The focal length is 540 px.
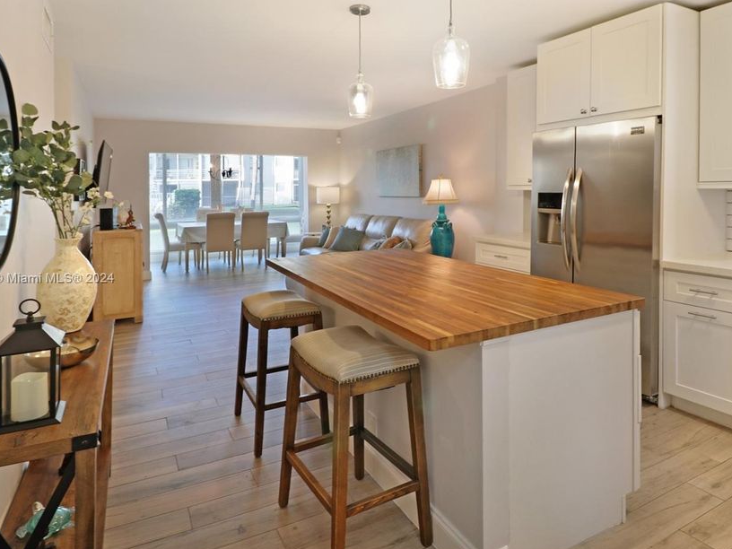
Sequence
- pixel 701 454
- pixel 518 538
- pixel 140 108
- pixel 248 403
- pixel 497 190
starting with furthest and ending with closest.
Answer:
pixel 140 108 → pixel 497 190 → pixel 248 403 → pixel 701 454 → pixel 518 538

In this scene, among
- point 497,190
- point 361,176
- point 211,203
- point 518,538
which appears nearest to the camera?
point 518,538

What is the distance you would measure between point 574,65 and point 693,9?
0.72 metres

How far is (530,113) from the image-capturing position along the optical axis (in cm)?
420

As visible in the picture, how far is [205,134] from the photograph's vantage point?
345 inches

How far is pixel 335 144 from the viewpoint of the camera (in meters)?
9.59

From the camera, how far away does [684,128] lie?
3.00 metres

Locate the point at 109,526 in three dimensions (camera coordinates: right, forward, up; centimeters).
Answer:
(-97, 212, -96)

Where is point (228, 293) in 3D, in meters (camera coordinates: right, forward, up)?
(-1.73, 6.99, -0.25)

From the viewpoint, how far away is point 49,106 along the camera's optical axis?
3.36 metres

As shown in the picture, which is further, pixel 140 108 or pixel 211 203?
pixel 211 203

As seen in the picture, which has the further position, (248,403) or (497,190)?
(497,190)

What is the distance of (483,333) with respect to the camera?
153 centimetres

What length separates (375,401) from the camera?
2383 millimetres

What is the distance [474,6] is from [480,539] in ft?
9.42

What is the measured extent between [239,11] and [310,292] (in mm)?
1809

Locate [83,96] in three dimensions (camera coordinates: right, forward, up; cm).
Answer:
(-295, 593, 187)

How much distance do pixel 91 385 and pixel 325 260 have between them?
1518mm

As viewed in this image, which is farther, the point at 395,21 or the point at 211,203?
the point at 211,203

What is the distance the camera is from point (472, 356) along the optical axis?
164 cm

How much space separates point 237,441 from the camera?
281cm

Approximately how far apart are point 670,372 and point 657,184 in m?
1.08

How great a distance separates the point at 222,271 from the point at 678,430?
742 cm
